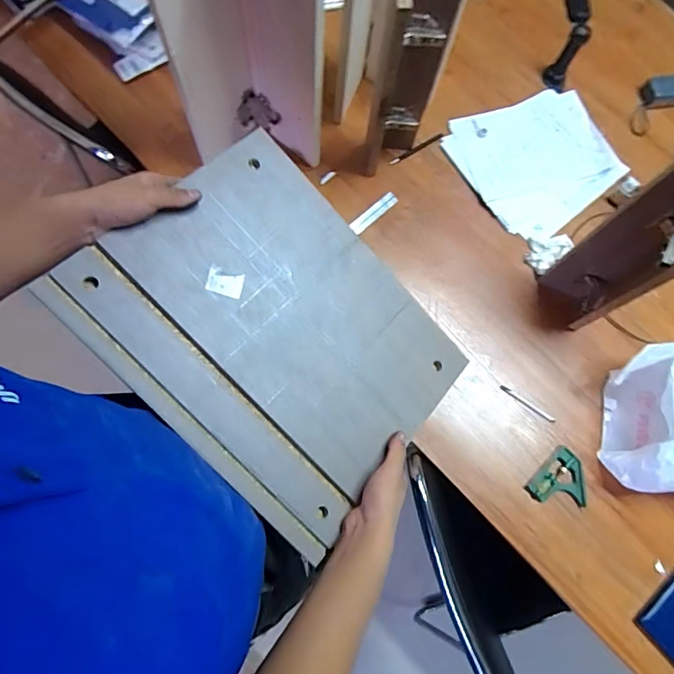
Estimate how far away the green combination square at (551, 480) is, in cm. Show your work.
Edges: (524, 486), (585, 486)
Actual span ≈ 10.7 cm
Span in the image = 585 - 524 = 61 px
Focal length ≈ 480 px
Depth = focal length * actual span / span in the image = 480 * 10.7 / 61 = 84.2 cm
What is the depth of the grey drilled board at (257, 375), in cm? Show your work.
Edges: (64, 262), (325, 554)
Actual span ≈ 45.9 cm
Span in the image = sqrt((325 - 64)^2 + (554 - 262)^2) = 392 px
Depth = focal length * actual span / span in the image = 480 * 45.9 / 392 = 56.2 cm
